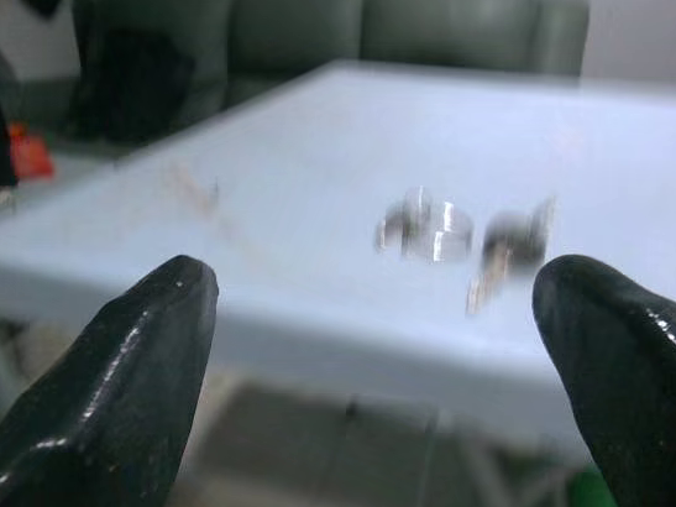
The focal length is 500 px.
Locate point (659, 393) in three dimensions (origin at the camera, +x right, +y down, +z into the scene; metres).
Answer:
(0.043, 0.019, 0.066)

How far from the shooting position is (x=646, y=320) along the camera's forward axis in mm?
70

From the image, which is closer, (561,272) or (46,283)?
(561,272)

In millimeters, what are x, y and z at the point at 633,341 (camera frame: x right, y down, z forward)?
(42, 13, 71)

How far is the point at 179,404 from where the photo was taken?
7.8 centimetres

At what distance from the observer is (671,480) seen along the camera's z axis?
0.213 feet

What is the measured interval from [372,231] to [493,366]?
0.439 feet

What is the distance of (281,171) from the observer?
0.427 meters

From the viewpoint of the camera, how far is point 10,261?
0.278 metres

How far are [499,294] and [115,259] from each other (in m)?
0.209

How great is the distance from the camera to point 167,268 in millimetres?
90

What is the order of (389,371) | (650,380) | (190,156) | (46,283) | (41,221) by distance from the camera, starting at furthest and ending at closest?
(190,156)
(41,221)
(46,283)
(389,371)
(650,380)

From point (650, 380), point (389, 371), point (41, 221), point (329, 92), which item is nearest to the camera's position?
point (650, 380)

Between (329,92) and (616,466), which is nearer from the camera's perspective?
(616,466)

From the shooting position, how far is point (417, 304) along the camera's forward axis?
247 millimetres

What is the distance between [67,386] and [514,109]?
0.733 m

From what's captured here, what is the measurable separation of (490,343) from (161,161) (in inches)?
13.14

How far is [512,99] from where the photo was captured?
0.765 metres

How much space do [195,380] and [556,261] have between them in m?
0.070

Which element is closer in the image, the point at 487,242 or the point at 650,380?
the point at 650,380

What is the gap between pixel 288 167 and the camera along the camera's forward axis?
439 mm

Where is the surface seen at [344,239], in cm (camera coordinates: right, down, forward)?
(0.3, -0.9, 31.0)

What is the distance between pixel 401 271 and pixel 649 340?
0.679ft
